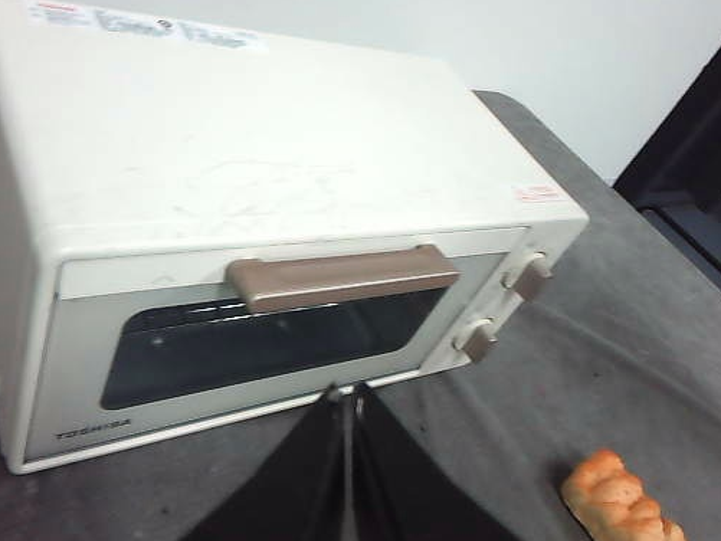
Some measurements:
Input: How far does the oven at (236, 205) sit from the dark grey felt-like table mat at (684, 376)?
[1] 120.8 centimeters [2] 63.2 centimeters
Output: 2
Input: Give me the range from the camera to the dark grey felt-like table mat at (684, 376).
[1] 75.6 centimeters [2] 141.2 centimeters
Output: 1
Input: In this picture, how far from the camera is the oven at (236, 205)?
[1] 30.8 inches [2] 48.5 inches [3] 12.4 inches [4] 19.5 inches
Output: 3
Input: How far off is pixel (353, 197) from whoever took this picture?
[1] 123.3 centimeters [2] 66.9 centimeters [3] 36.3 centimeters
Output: 3
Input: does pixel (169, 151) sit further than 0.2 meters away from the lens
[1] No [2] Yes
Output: 2
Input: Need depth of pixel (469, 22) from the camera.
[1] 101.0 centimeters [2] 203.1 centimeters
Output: 1
